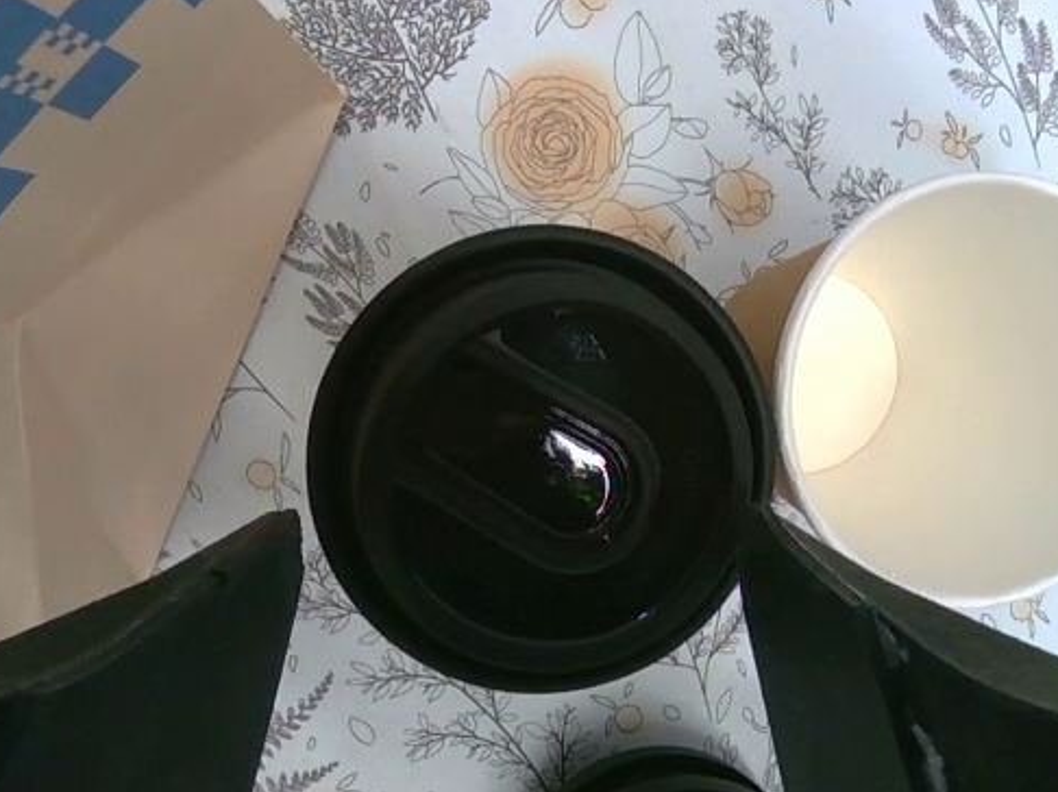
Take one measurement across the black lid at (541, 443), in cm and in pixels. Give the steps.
Real size ~ 8.6 cm
Opposite edges: (455, 675), (617, 241)
Size in pixels = sqrt((617 - 455)**2 + (675 - 241)**2) = 463 px
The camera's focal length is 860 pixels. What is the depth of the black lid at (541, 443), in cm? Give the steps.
Depth = focal length * real size / size in pixels = 860 * 8.6 / 463 = 16.0 cm
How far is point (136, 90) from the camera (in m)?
0.13
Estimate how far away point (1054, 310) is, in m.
0.19
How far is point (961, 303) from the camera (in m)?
0.22
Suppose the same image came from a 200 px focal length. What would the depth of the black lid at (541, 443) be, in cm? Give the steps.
Depth = focal length * real size / size in pixels = 200 * 8.6 / 463 = 3.7 cm
